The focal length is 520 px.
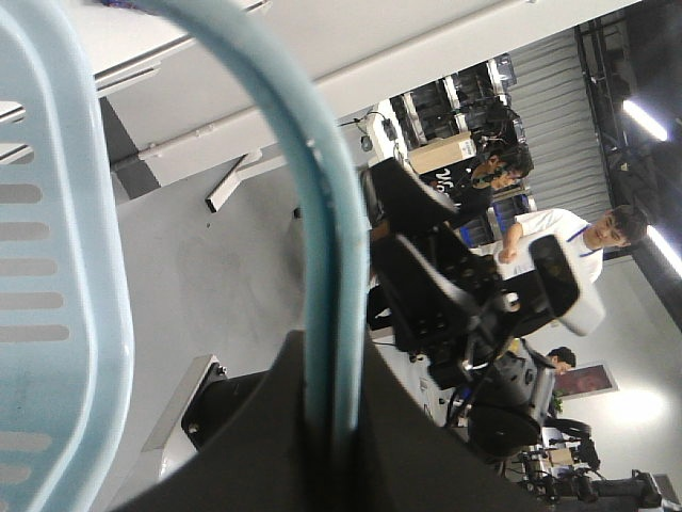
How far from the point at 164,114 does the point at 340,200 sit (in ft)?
4.82

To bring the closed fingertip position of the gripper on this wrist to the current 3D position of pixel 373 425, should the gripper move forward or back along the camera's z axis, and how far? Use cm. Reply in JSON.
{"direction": "back", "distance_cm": 3.8}

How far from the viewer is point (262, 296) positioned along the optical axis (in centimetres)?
222.7

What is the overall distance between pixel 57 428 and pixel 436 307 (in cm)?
21.4

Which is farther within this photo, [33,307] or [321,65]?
[321,65]

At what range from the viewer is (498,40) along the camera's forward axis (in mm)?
1256

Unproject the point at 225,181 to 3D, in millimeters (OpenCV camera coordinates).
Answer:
(-423, -212, 2163)

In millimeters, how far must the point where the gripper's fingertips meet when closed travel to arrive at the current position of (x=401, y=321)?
218

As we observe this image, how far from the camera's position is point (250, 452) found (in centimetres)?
7.6

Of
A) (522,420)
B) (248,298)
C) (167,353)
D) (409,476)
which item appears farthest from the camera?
(248,298)

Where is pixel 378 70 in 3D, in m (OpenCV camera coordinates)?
(0.128, -0.407, 1.317)

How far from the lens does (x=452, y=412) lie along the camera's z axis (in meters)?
0.40

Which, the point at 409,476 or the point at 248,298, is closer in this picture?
the point at 409,476

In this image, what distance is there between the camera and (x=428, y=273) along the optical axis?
12.57 inches

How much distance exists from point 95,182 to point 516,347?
0.34m

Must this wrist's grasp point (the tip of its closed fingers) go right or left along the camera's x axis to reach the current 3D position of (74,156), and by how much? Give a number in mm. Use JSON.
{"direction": "left", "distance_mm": 112}

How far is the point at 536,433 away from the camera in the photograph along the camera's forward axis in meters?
0.42

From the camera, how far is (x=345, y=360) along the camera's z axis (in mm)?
87

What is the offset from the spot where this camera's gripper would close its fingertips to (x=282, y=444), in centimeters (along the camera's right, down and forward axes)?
(-0.7, 0.2, -4.1)

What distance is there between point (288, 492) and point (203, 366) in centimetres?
46.7

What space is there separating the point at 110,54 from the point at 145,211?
1.09 m

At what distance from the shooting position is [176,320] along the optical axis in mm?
1627

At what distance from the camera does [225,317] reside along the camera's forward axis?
1.90 meters

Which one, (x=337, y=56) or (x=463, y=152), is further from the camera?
(x=463, y=152)

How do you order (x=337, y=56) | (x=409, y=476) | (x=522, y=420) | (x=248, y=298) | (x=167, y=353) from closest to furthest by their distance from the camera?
(x=409, y=476) < (x=522, y=420) < (x=337, y=56) < (x=167, y=353) < (x=248, y=298)

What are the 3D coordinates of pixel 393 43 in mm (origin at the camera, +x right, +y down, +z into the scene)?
(161, -463, 1279)

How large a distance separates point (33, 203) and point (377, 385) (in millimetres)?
202
